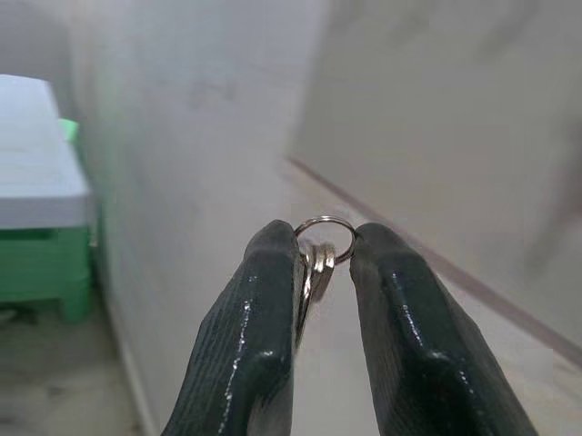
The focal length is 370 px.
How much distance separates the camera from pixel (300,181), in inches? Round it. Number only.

13

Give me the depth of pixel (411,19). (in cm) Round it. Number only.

22

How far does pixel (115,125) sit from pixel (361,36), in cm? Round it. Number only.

89

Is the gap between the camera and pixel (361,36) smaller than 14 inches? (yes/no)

yes

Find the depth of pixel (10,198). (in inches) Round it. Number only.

16

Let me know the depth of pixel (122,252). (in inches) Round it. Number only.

38

